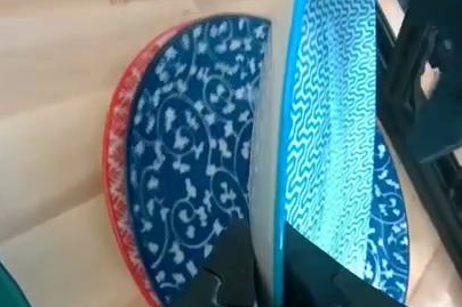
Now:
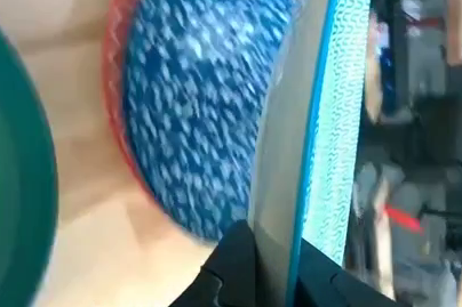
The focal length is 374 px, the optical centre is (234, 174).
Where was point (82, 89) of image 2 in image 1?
[111, 237]
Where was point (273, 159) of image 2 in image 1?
moved
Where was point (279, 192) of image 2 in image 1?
moved
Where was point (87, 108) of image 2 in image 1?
[120, 259]
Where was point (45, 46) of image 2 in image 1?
[56, 201]
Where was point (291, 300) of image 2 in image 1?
on the gripper
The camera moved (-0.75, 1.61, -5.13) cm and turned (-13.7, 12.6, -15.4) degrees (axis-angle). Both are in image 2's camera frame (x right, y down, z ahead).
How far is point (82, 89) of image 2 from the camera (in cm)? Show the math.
In image 1: (111, 237)
Lens distortion: small
Corrected for the turn = (111, 237) rotated by (13.7, -12.6, 15.4) degrees = (10, 99)
Disparity in x = 10 - 82 = -72 px
Pixels from centre = 10 - 234 = -224 px
Depth = (focal length · move right - pixels from centre · move ahead) / disparity = (374 · (-0.75) - (-224) · (-5.13)) / (-72) = (-280.5 - 1149.12) / (-72) = -1429.62 / (-72) = 19.9 cm
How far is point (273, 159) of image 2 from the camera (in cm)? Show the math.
In image 1: it moved, so can't triangulate
Depth by eye ≈ 8.4 cm
